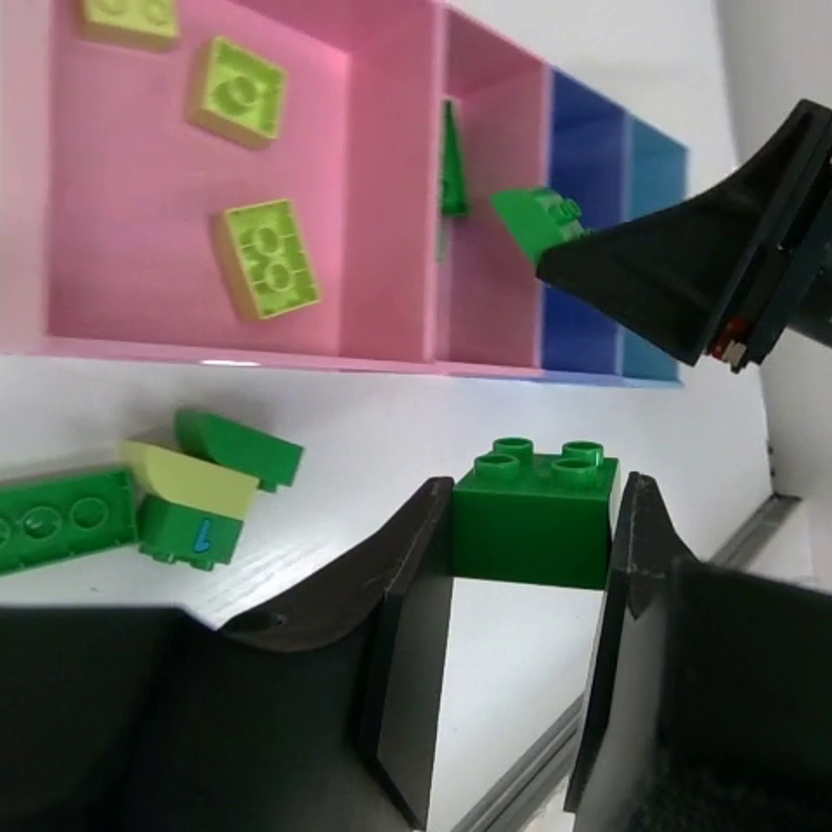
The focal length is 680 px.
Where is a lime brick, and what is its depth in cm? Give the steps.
Position in the image: (236, 91)
Edge pixels: (220, 134), (256, 55)
Size in the image = sqrt((256 - 220)**2 + (134 - 55)**2) = 87 px
True size ~ 3.6 cm
Distance from the camera = focal length * true size / size in the image = 680 * 3.6 / 87 = 28.1 cm
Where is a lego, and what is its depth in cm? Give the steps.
Position in the image: (71, 515)
Edge pixels: (40, 481), (55, 562)
Size in the image = sqrt((55 - 40)**2 + (562 - 481)**2) = 82 px
True size ~ 3.1 cm
Distance from the camera = focal length * true size / size in the image = 680 * 3.1 / 82 = 25.7 cm
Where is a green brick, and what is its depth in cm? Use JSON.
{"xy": [529, 515], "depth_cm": 13.2}
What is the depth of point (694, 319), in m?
0.269
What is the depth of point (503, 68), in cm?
35.9
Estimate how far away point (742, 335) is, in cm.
27.2
